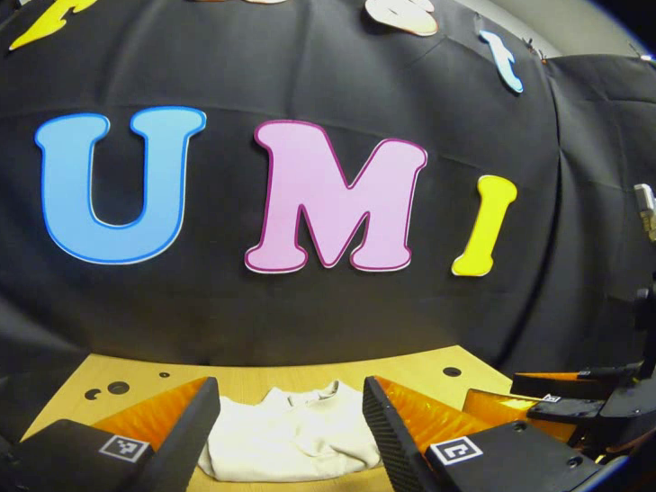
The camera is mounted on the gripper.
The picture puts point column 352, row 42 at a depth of 45 centimeters.
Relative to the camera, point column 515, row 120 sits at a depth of 62 centimeters.
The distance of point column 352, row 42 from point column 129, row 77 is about 44 centimeters.
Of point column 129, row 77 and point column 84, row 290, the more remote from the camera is point column 84, row 290.
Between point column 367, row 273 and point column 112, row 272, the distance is 51 centimeters.
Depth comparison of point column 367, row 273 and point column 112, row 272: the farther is point column 367, row 273.
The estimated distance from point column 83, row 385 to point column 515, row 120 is 133 centimeters.
